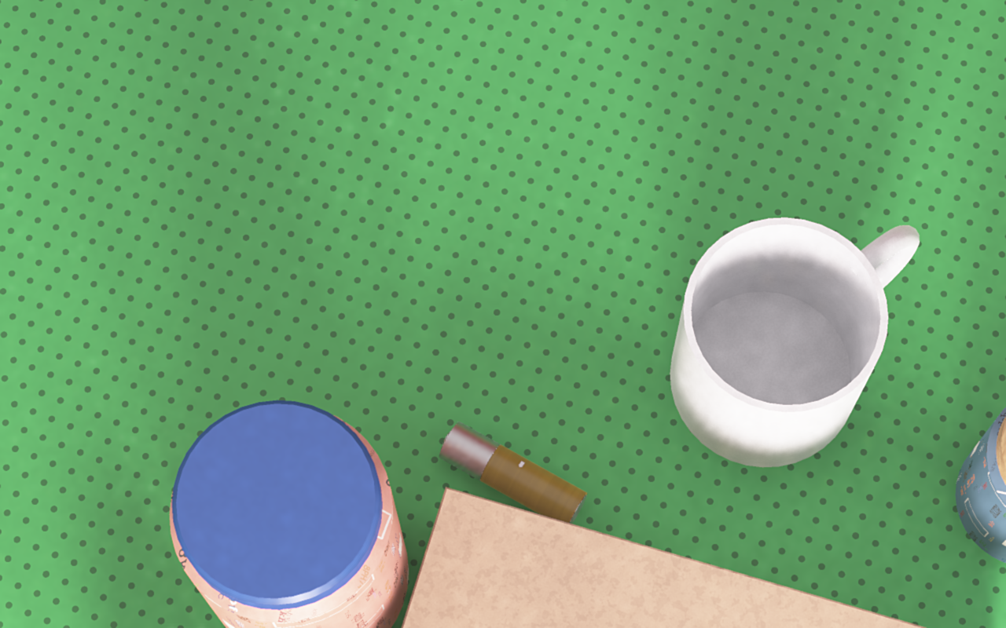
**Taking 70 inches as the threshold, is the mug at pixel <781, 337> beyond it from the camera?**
nope

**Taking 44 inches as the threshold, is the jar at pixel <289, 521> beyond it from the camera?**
nope

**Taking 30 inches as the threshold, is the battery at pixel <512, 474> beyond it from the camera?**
yep

